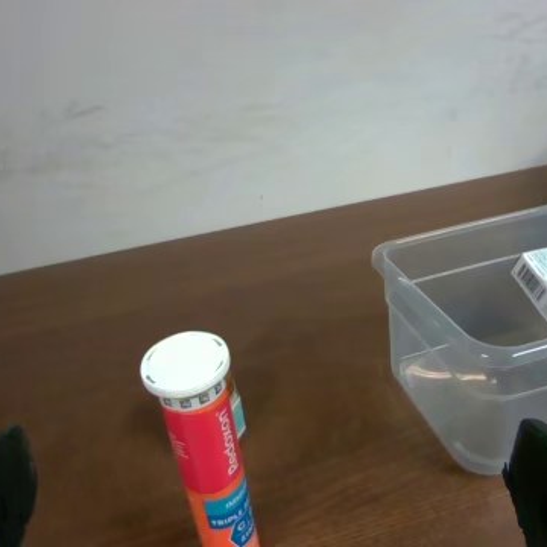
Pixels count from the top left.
The along-axis distance from the fingertips to the white cap at <186, 363> works out to 0.079 m.
The left-right offset of the white cap at <186, 363> with respect to the end effector is 0.033 m to the left.
